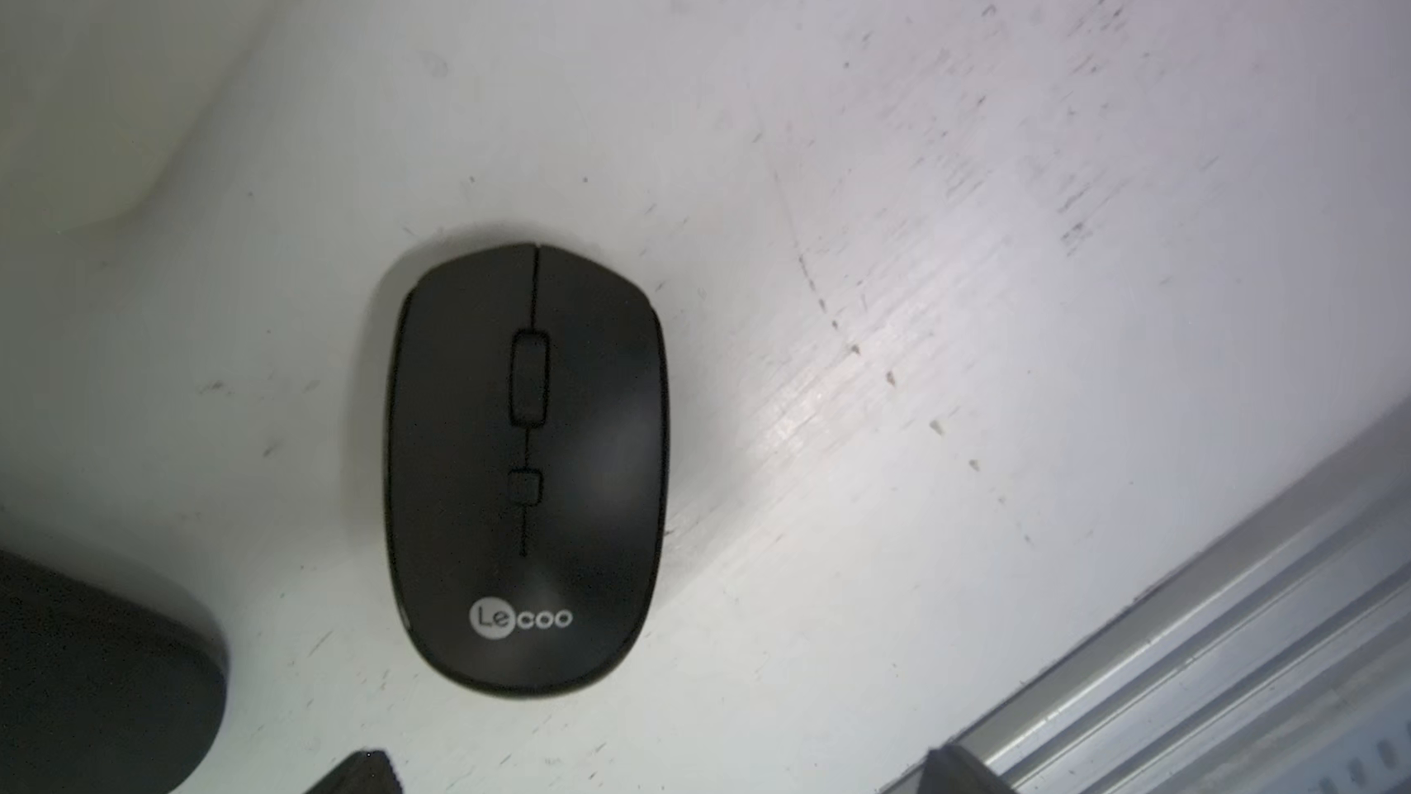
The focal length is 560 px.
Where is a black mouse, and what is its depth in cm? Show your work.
Position in the image: (530, 398)
Edge pixels: (527, 244), (527, 693)
Span in the image = 693 − 244 = 449 px
Real span ≈ 8.7 cm
Distance from the camera = focal length × real span / span in the image = 560 × 8.7 / 449 = 10.9 cm
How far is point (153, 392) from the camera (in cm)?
12.1
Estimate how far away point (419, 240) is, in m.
0.117
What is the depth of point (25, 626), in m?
0.117
